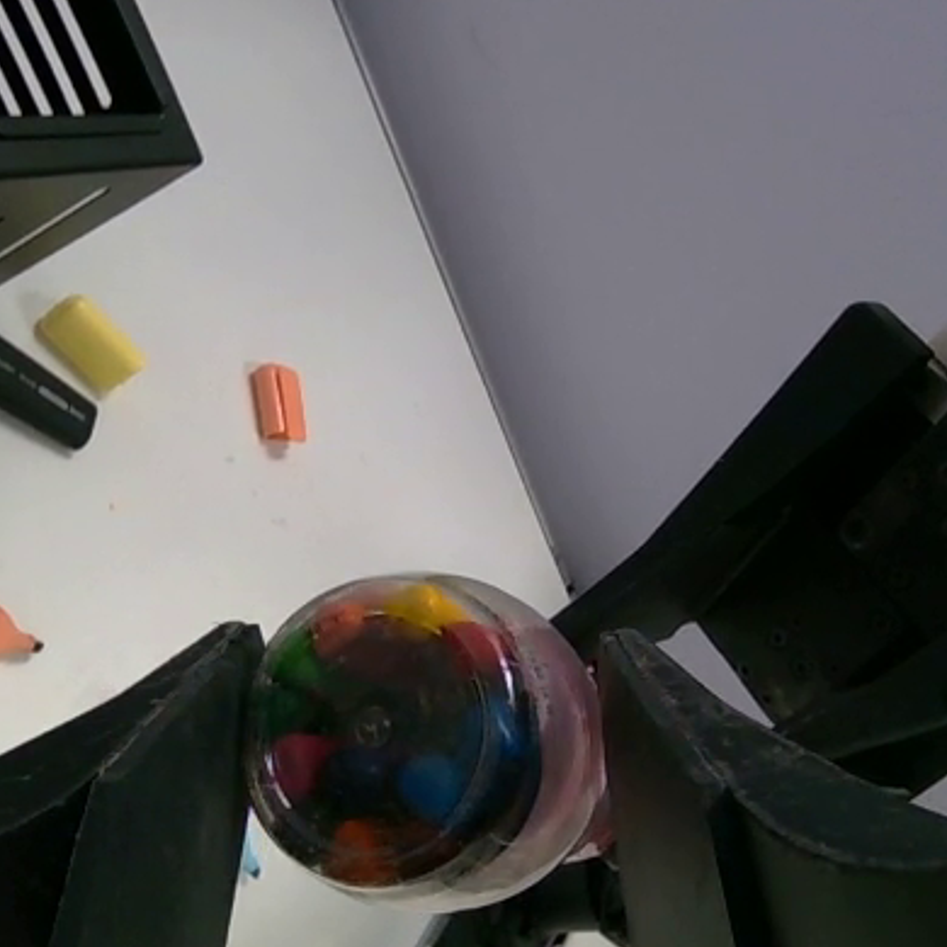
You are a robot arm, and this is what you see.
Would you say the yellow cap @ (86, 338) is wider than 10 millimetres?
yes
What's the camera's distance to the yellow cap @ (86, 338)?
It's about 400 millimetres away.
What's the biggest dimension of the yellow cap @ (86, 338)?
It comes to about 42 millimetres.
